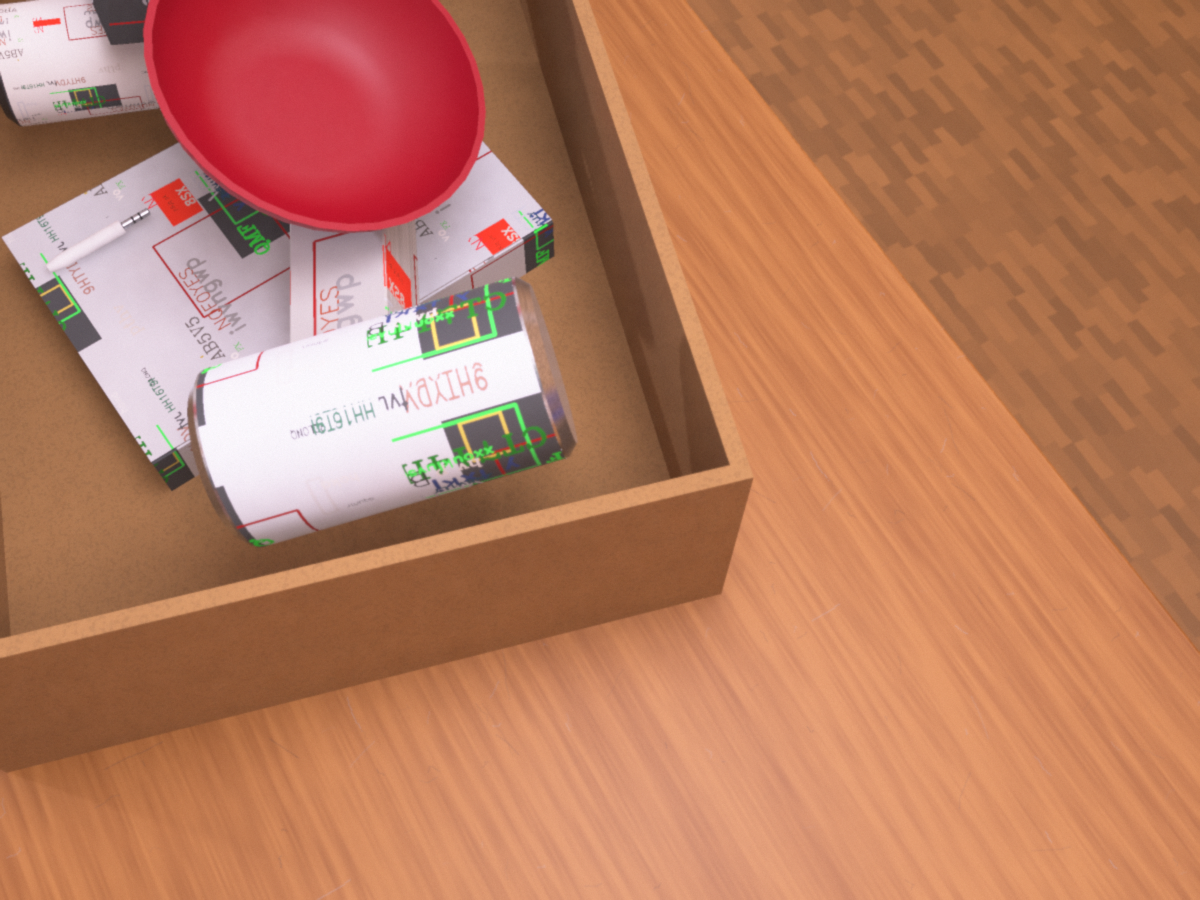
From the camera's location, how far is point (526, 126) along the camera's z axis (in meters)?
0.668

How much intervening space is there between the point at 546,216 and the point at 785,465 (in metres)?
0.159

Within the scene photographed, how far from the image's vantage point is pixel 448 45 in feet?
1.834

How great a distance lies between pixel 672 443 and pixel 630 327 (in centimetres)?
6.7

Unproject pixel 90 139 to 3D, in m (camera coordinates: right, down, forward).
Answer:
(-0.257, -0.156, 0.662)

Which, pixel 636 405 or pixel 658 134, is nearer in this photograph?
pixel 636 405

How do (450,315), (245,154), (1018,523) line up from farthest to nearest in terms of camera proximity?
(1018,523) > (245,154) > (450,315)

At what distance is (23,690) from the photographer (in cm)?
45.4

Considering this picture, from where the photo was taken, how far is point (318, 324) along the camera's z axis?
1.738 feet

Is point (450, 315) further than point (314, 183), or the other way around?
point (314, 183)

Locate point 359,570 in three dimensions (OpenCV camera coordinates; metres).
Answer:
(-0.080, 0.040, 0.439)

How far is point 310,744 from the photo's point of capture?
1.749ft

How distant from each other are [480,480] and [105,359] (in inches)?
8.57

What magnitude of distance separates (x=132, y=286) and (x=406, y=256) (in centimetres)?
13.0

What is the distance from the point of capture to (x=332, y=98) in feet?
1.828

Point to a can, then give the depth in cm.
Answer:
(380,414), 43.0 cm

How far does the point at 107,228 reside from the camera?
1.949 ft

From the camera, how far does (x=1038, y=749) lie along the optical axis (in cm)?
53.5
